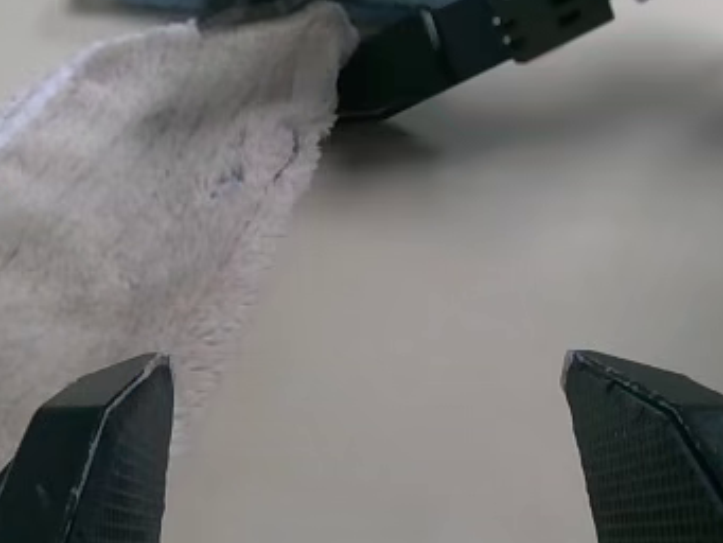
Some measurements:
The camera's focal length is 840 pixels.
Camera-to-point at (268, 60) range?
Around 23.5 cm.
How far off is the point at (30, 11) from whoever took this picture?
Around 31.5 cm.
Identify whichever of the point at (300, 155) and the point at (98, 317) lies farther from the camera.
The point at (300, 155).
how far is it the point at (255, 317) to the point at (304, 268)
Around 2.1 cm.
